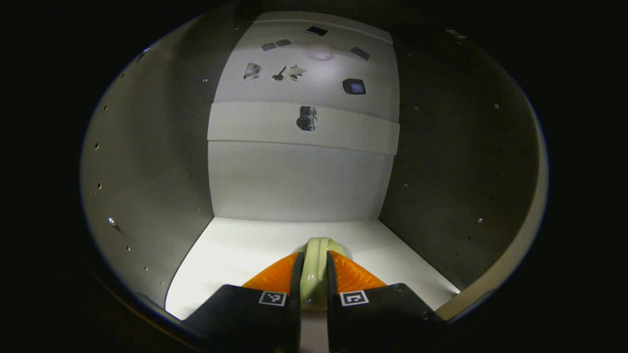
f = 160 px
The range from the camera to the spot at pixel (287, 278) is 3.3 inches.
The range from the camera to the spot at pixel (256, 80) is 8.1 inches.
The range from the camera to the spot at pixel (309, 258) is 4.6 inches.
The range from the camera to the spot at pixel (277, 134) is 9.5 inches.
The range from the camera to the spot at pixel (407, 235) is 9.1 inches.
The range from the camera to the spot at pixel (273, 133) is 9.4 inches.
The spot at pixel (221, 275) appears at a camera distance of 5.3 inches.
